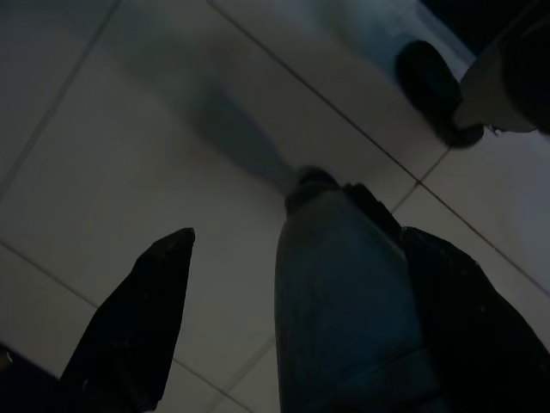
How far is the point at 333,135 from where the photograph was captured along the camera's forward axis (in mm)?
584

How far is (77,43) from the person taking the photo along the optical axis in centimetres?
56.0

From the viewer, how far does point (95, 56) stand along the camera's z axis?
572 millimetres

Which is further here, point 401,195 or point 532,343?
point 401,195

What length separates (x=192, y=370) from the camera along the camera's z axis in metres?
0.710

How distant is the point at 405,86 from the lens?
0.559 m

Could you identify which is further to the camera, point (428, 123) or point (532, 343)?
point (428, 123)

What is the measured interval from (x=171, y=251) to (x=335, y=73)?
538mm

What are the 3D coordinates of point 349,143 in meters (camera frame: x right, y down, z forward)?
(0.119, -0.103, 0.584)

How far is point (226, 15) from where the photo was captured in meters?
0.538

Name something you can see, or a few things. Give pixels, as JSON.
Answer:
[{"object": "dim grey bottle", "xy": [344, 285]}]

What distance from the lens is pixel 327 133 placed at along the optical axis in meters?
0.584

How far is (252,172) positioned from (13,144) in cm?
42.7

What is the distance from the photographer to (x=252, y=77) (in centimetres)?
56.7

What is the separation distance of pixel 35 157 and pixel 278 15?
484mm

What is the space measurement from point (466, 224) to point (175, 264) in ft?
2.028

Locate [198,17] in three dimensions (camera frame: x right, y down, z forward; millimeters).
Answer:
(-124, -291, 541)
